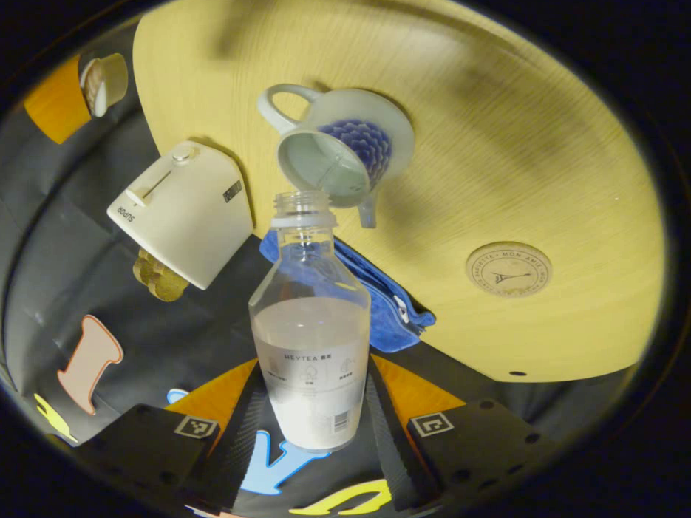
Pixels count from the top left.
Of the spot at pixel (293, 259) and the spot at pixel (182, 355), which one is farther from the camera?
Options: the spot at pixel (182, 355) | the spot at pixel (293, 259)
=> the spot at pixel (182, 355)
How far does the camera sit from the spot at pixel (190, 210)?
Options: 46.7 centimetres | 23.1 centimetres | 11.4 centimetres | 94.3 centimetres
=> 23.1 centimetres
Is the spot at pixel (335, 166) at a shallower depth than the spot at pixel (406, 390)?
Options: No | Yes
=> No
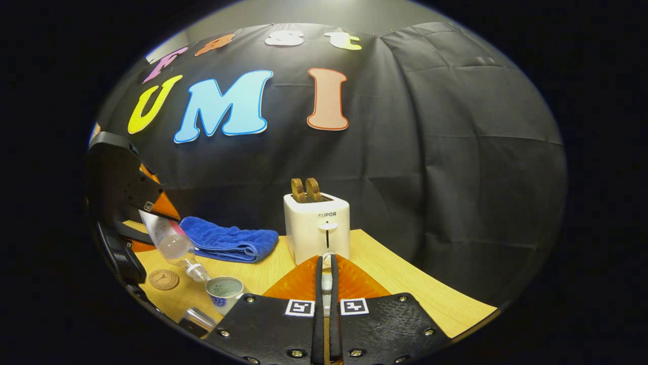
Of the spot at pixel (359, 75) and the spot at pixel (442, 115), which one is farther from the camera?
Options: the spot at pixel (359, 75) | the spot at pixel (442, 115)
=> the spot at pixel (359, 75)
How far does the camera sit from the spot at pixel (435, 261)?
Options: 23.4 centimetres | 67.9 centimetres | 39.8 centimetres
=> 39.8 centimetres
